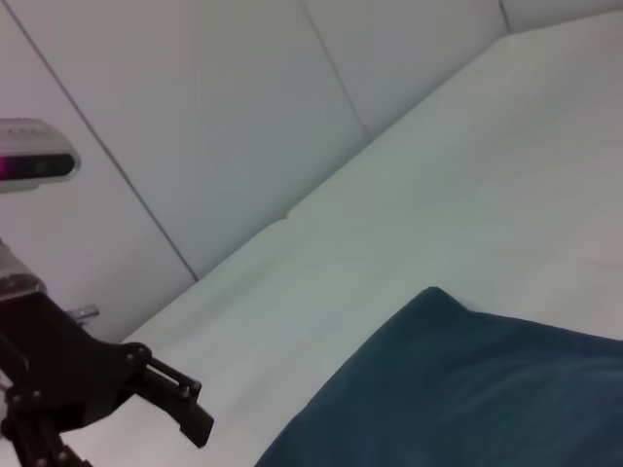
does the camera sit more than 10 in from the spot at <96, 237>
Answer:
Yep
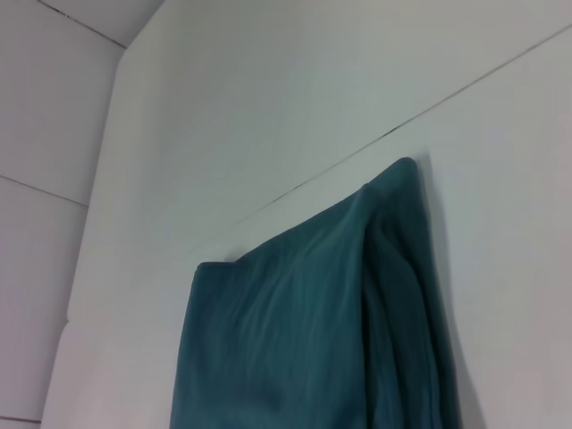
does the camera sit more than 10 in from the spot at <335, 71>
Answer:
Yep
